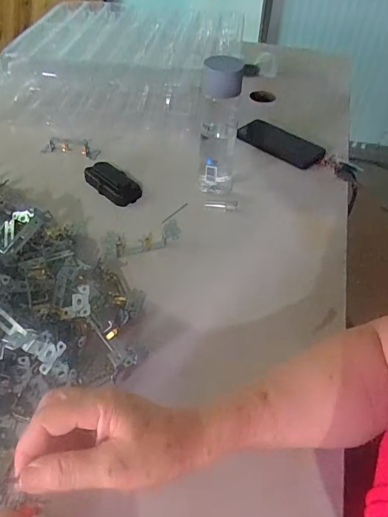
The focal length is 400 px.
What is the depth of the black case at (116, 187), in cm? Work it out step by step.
Edge pixels: (87, 167), (136, 201)
True size ≈ 9.8 cm
Apparent size = √((136 - 87)² + (201 - 167)²) = 60 px
Depth = focal length · true size / apparent size = 400 · 9.8 / 60 = 65.3 cm
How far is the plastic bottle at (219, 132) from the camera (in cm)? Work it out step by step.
Edge pixels: (224, 55), (214, 193)
True size ≈ 20.8 cm
Apparent size = √((224 - 214)² + (193 - 55)²) = 138 px
Depth = focal length · true size / apparent size = 400 · 20.8 / 138 = 60.3 cm
